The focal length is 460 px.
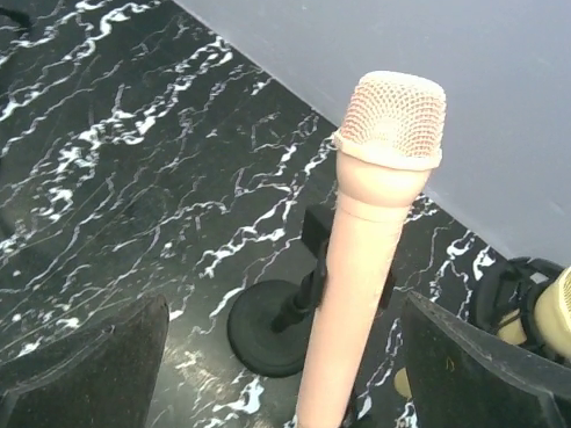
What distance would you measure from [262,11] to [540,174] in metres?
0.390

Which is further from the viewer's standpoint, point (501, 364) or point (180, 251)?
point (180, 251)

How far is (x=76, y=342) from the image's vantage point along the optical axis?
96 mm

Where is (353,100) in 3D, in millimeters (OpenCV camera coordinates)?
(30, -50, 203)

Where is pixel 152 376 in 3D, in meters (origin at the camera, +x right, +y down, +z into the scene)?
(-0.039, 0.048, 0.130)

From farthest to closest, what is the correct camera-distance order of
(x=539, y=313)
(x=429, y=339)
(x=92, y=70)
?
(x=92, y=70) → (x=539, y=313) → (x=429, y=339)

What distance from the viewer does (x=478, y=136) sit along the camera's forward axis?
522mm

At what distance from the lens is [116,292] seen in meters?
0.499

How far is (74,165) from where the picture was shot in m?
0.549

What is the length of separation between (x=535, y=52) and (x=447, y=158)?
0.172 meters

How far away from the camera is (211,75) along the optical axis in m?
0.641

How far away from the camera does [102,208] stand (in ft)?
1.754

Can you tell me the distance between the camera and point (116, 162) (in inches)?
22.09

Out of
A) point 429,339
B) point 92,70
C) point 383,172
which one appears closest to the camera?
point 429,339

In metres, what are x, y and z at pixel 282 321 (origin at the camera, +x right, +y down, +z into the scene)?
(-0.003, 0.112, 0.468)

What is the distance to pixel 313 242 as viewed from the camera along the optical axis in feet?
0.934

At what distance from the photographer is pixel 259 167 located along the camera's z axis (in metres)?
0.598

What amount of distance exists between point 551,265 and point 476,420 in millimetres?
229

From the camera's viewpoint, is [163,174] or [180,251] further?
[163,174]

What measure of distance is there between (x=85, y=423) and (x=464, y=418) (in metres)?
0.077

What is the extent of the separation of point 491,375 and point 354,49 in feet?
1.702

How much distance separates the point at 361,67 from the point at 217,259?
28.8 cm

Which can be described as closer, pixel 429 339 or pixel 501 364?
pixel 501 364
